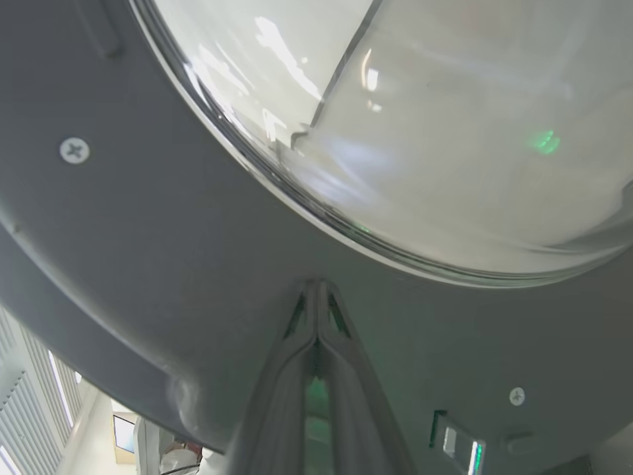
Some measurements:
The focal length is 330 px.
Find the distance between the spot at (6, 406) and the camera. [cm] 183.3 cm
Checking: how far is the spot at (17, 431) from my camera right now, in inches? 76.3 in
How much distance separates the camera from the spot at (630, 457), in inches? 14.5 in
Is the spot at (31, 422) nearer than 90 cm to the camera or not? no
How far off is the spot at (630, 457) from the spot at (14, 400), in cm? 282.5 cm
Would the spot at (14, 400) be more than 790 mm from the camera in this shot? yes
